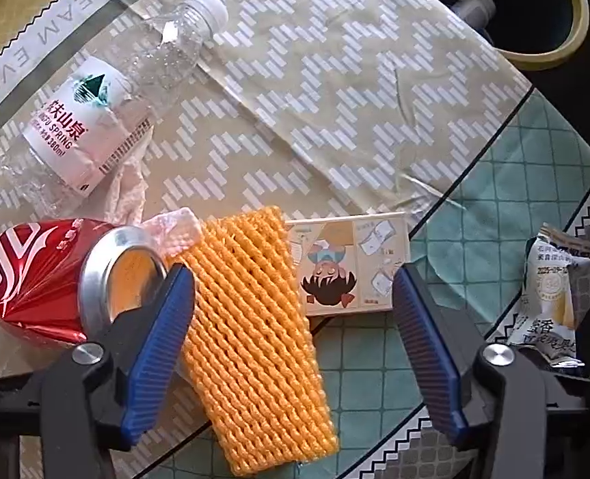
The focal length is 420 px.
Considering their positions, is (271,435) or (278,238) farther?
(278,238)

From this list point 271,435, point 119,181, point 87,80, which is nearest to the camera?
point 271,435

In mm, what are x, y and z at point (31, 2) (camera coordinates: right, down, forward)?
(-245, -206, 283)

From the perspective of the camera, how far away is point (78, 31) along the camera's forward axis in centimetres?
28.0

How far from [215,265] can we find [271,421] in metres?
0.086

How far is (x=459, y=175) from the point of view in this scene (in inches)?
10.19

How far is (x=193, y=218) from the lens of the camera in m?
0.225

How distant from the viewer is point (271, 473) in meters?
0.242

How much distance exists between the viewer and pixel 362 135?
0.264 m

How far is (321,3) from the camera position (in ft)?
0.907

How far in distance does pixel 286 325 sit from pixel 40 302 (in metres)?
0.120

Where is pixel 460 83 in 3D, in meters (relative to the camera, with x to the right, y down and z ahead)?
(0.119, -0.107, 0.267)

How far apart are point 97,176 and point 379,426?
9.00 inches

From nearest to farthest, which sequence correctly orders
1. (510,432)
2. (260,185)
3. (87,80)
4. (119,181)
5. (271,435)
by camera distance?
(510,432)
(271,435)
(87,80)
(119,181)
(260,185)

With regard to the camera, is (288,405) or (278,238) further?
(278,238)

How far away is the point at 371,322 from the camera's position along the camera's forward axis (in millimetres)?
251

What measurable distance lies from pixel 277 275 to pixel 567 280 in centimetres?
17.7

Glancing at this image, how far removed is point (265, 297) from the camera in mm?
211

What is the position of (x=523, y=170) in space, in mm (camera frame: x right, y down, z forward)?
(158, -42, 258)

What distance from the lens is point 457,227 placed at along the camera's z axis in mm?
255

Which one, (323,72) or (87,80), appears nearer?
(87,80)

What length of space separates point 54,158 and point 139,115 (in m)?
0.056

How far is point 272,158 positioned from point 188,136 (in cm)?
5.9
